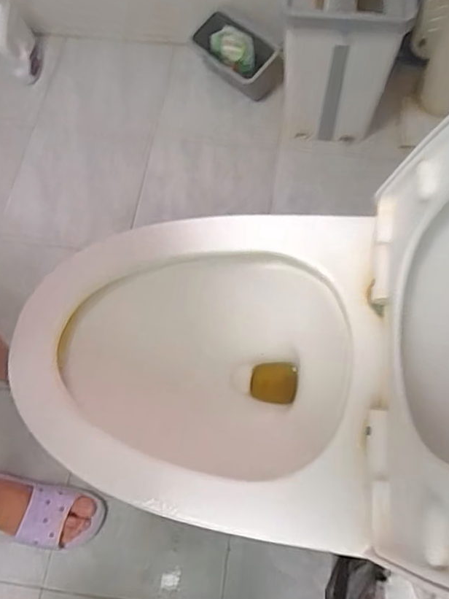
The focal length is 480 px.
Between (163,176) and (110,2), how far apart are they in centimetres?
50.0

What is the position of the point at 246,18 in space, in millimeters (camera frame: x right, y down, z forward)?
(48, -646, 1015)

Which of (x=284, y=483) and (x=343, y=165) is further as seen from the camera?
(x=343, y=165)

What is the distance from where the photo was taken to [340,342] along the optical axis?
0.720 meters

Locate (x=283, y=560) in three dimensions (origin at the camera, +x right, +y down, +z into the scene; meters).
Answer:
(0.104, 0.433, 0.872)

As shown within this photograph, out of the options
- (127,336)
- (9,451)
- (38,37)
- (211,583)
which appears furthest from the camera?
(38,37)

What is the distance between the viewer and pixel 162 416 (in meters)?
0.783

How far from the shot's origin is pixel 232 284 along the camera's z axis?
0.729 meters

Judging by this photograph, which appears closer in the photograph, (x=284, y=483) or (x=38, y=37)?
(x=284, y=483)

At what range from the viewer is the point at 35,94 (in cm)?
118.2

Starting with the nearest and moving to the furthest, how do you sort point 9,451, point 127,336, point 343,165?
point 127,336 → point 9,451 → point 343,165

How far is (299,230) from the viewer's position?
618 mm

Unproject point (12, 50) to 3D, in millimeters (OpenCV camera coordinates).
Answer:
(-498, -589, 1096)

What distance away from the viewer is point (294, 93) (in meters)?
1.073

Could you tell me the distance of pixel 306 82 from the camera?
102.9 centimetres

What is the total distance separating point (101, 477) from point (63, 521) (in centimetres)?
39.9

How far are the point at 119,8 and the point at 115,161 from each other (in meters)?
0.425

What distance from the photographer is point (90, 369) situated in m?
0.777

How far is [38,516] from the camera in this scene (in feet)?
2.830

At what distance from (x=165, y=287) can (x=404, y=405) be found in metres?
0.395

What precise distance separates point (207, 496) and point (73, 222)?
748 millimetres

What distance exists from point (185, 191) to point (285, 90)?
0.342 meters

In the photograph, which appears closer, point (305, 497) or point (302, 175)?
point (305, 497)
